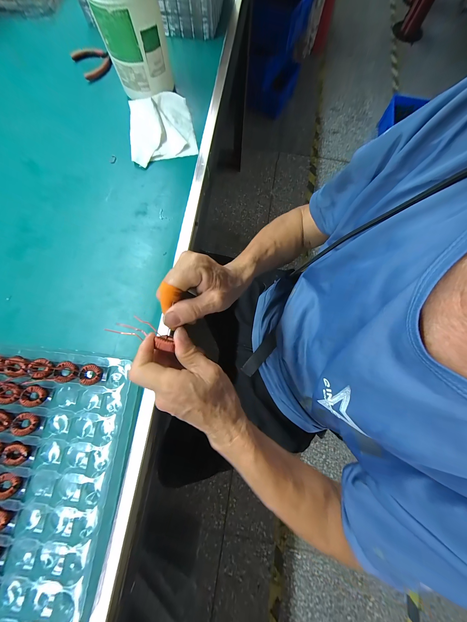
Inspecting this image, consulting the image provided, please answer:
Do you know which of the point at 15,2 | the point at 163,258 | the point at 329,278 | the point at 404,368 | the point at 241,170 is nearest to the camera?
the point at 404,368

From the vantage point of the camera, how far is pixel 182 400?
0.604 feet

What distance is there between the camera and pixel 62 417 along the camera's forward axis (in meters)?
0.279

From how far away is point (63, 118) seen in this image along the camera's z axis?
0.397 metres

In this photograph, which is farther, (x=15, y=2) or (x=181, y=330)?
(x=15, y=2)

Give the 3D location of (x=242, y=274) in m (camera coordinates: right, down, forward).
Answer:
(0.011, -0.049, 0.272)

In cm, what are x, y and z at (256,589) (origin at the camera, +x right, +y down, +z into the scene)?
(8.9, 108.4, 80.0)

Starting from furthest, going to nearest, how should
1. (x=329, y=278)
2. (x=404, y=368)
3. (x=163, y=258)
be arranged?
(x=163, y=258) → (x=329, y=278) → (x=404, y=368)

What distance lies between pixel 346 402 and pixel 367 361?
0.245ft

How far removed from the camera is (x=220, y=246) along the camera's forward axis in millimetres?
1135

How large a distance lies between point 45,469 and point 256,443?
0.269m

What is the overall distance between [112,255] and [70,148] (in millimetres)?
237

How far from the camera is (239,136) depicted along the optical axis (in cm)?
111.0

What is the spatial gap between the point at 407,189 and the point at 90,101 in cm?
58.2

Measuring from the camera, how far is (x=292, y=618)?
30.11 inches

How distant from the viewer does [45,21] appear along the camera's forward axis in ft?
1.518

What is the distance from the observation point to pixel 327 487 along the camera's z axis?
0.825 ft

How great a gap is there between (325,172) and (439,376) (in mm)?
1499

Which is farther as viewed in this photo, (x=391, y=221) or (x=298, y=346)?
(x=298, y=346)

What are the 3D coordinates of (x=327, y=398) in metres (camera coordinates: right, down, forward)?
(0.120, 0.112, 0.263)

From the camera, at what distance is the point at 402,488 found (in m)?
0.186

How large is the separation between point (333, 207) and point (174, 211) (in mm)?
251
